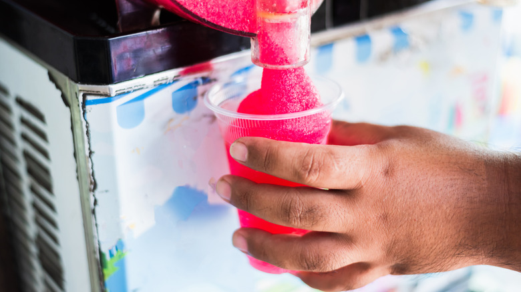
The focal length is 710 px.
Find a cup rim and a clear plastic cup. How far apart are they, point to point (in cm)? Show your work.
Cup rim: at (276, 115), depth ≈ 43.2 cm
Clear plastic cup: at (272, 130), depth ≈ 44.4 cm
Offset across the image ≈ 0.9 cm
Depth offset = 44.4 - 43.2 = 1.2 cm
Straight-line distance = √(offset across the image² + depth offset²) = √(0.9² + 1.2²) = 1.5 cm
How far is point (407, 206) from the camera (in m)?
0.456
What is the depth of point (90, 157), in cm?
46.9
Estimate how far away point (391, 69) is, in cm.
61.6
